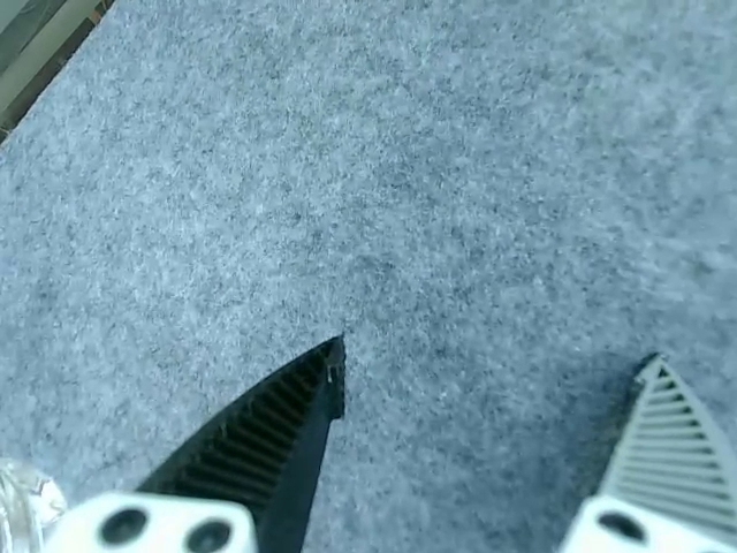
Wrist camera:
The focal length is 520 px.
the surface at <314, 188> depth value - 163 millimeters
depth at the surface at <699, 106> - 124 millimeters
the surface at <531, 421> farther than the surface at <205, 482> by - 38 millimeters
